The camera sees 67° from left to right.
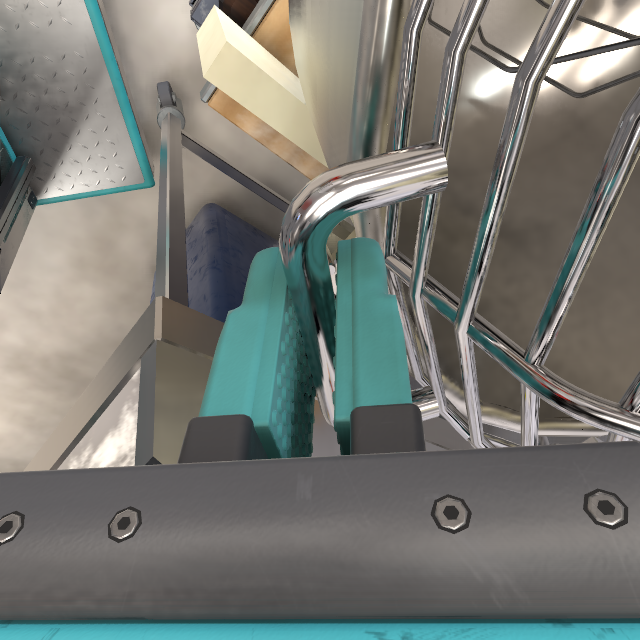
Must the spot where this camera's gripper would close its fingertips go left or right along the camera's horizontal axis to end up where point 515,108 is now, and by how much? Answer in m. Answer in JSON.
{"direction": "right", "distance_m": 0.031}

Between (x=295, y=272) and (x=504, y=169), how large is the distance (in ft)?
0.146

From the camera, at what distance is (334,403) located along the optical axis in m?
0.083

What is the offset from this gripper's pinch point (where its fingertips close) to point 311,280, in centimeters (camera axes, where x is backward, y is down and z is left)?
(2.9, -0.3, 0.4)

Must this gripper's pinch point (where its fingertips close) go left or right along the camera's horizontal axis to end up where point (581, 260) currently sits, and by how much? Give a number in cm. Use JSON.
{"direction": "right", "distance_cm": 4.4}

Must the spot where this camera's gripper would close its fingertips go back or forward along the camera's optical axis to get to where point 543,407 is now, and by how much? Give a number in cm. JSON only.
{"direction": "forward", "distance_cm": 15.1}

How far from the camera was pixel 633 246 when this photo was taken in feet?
1.295

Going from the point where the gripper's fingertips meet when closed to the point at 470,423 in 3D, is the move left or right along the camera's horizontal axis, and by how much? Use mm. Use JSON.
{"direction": "right", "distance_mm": 45}

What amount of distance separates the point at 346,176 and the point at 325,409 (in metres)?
0.070

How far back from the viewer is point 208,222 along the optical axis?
4.030 feet

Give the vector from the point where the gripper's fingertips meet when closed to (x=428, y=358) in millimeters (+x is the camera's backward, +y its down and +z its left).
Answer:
(-17, 18, -32)

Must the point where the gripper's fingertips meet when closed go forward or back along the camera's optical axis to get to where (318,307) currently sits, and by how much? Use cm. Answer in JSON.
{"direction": "back", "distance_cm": 2.4}

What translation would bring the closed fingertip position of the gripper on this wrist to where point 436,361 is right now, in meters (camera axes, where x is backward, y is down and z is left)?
(-0.018, 0.019, -0.034)

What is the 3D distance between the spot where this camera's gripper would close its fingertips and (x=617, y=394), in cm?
26.6

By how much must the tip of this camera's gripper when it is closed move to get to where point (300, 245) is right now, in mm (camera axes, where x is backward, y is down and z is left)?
(35, -9, 6)

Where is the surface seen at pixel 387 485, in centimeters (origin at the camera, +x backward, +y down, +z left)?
(-6.3, 2.2, -0.9)

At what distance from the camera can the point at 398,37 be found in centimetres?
11.7

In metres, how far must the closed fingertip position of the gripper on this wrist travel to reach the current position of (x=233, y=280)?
0.946

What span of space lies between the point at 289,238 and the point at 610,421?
0.237 ft

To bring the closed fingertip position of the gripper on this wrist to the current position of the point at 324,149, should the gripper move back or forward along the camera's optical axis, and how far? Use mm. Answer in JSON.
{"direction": "forward", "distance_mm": 111}
